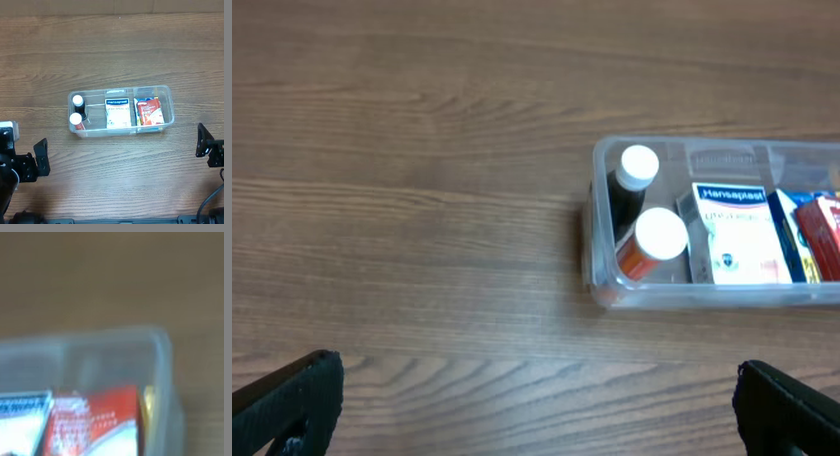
Depth-wise, which is further back, the container at <161, 417> or the surface at <64, 299>?
Answer: The surface at <64, 299>.
Compute the depth of the surface at <97, 367> in camera coordinates. Report lengths in cm.
Answer: Around 36.9 centimeters.
Is the surface at <4, 264> further back in the scene than the surface at <124, 350>? (Y/N)
Answer: Y.
